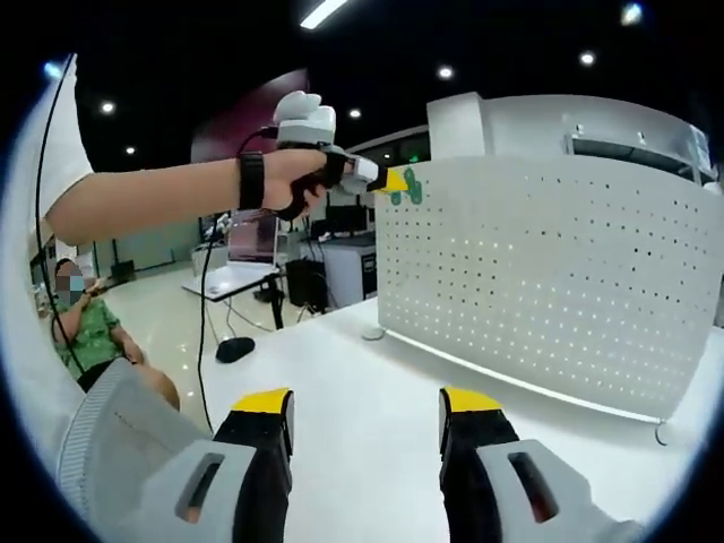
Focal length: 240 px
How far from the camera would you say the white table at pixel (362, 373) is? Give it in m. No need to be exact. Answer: 0.41m
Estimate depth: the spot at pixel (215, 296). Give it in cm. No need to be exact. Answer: 56cm
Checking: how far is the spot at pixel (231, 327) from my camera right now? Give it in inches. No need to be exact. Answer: 89in
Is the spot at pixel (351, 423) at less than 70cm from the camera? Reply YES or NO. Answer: YES
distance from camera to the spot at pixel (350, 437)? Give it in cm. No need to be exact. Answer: 27cm
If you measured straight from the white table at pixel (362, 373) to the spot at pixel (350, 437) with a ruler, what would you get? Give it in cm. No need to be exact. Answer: 15cm
